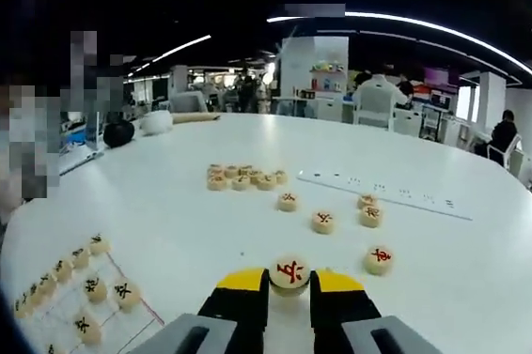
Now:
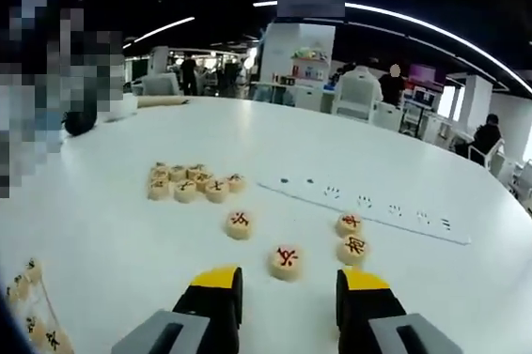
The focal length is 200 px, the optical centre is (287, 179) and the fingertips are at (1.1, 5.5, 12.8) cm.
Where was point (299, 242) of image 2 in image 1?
[331, 213]
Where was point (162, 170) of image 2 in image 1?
[218, 169]
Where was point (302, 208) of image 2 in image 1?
[331, 192]
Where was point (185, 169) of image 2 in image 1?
[238, 168]
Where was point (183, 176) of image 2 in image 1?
[237, 173]
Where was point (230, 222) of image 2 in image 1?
[281, 199]
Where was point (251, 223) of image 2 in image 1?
[296, 201]
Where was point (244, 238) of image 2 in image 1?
[292, 210]
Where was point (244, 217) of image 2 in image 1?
[292, 196]
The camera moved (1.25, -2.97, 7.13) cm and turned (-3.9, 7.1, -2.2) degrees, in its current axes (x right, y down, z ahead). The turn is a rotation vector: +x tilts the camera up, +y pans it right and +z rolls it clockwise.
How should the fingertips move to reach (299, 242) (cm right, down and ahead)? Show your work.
Same point in image 1: (331, 213)
Lens distortion: small
Corrected for the turn = (331, 213) rotated by (3.9, -7.1, 2.2) degrees = (304, 200)
Disparity in y = 200 − 242 = -42 px
Pixels from centre = 200 − 179 = 21 px
Depth = (focal length × move down − pixels from centre × move ahead) ÷ disparity = (200 × (-2.97) − 21 × 7.13) ÷ (-42) = (-594 − 149.73) ÷ (-42) = -743.73 ÷ (-42) = 17.7 cm
Right of the camera ≈ 1.1 cm
Down from the camera ≈ 5.8 cm
Offset = (right, down, depth) − fingertips = (1.1, 5.8, 17.7) − (1.1, 5.5, 12.8) = (0.0, 0.3, 4.9) cm
If I closed now, would that point be between the fingertips? no
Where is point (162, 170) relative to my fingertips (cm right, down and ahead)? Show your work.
Same point in image 1: (218, 169)
Lens distortion: too large to triangulate
Depth by eye ≈ 22.1 cm
Right of the camera ≈ -16.2 cm
Down from the camera ≈ -1.1 cm
Offset = (right, down, depth) − fingertips = (-16.2, -1.1, 22.1) − (1.1, 5.5, 12.8) = (-17.3, -6.6, 9.3) cm
If I closed now, would that point be between the fingertips? no
